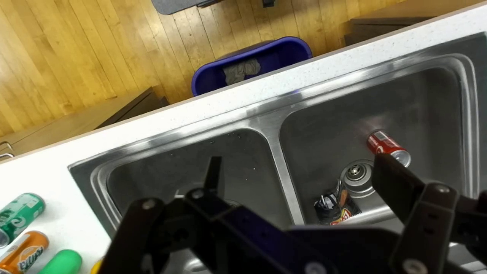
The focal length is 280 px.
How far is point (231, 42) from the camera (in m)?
1.295
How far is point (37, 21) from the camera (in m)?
1.242
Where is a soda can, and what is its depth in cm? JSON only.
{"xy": [19, 213], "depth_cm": 53.9}
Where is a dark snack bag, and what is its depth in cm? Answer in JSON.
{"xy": [335, 206], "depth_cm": 70.0}
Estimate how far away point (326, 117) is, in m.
0.669
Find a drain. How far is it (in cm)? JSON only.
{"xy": [355, 175], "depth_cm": 78.2}
